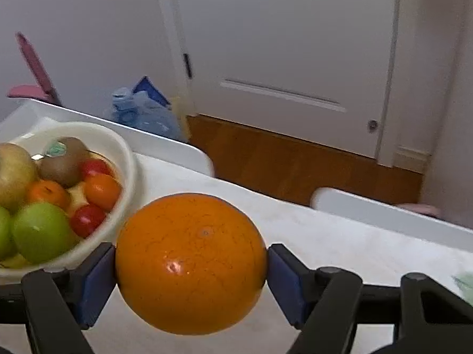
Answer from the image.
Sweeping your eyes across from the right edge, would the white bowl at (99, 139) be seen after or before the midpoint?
after

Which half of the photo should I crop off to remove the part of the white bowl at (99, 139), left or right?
left

